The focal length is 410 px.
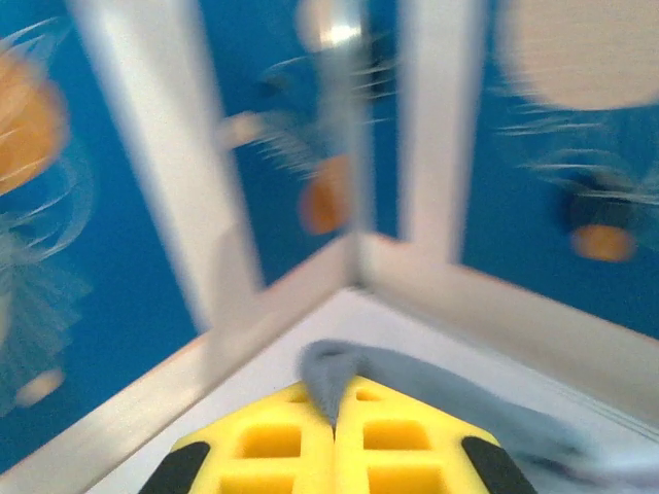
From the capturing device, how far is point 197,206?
61.6 centimetres

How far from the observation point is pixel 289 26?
2.091 feet

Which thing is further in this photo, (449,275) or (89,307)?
(449,275)

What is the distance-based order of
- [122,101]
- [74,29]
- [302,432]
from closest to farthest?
[302,432] → [74,29] → [122,101]

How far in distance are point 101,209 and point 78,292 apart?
0.113 meters

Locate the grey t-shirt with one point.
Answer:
[432, 376]

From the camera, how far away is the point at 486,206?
684mm

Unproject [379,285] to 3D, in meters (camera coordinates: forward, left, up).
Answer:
(0.968, -0.118, -0.093)

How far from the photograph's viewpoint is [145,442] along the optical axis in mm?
673

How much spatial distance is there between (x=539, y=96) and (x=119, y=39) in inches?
21.20

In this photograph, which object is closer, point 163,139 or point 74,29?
point 74,29

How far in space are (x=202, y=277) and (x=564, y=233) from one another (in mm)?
574

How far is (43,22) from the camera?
16.21 inches

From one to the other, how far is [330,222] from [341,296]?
0.589 feet

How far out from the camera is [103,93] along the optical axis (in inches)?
18.55

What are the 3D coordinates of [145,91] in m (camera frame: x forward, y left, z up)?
(0.506, 0.232, 0.196)

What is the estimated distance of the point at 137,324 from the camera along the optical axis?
1.971 feet

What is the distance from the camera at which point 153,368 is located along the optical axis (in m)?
0.647
